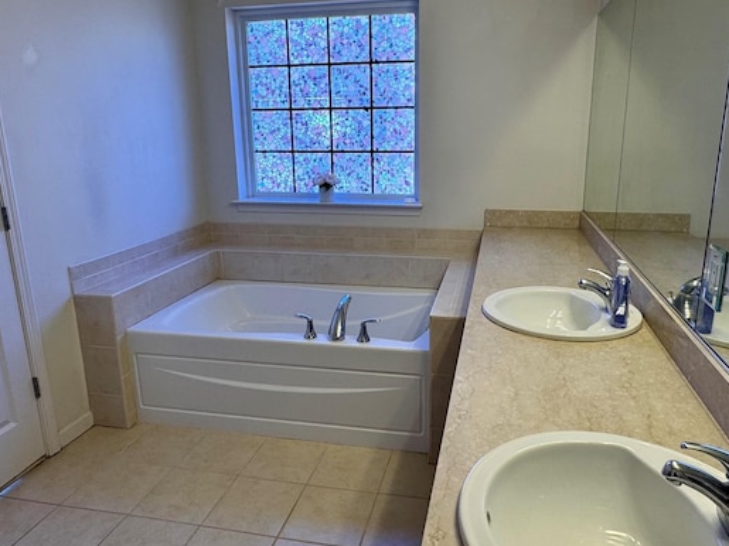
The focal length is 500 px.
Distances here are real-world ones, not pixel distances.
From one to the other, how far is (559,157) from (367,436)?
6.32 ft

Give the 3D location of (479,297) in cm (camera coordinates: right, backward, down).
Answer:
(42, -178, 9)

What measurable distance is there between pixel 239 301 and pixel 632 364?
98.9 inches

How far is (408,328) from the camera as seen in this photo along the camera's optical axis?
2.95 meters

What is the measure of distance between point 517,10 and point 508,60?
263 mm

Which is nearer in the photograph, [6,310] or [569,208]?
[6,310]

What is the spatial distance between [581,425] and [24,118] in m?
2.35

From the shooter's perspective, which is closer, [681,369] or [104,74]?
[681,369]

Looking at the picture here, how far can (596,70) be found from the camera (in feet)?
8.74

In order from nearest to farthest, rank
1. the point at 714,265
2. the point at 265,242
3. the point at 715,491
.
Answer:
the point at 715,491
the point at 714,265
the point at 265,242

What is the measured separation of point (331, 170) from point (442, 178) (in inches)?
30.6

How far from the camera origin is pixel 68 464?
2275mm

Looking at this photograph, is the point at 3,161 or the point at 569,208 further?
the point at 569,208

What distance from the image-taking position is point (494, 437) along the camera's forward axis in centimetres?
94

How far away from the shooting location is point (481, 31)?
282 cm

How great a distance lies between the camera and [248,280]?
3360mm

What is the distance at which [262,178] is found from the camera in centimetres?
355

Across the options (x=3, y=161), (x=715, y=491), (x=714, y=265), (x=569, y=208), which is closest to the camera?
(x=715, y=491)

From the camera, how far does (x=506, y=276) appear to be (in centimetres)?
202

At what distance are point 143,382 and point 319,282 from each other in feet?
3.85

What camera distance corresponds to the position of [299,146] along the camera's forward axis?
3413 mm

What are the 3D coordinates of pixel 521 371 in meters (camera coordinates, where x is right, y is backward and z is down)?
(0.38, -1.20, 0.24)

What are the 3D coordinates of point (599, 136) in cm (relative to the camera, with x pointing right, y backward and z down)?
(124, -254, -72)
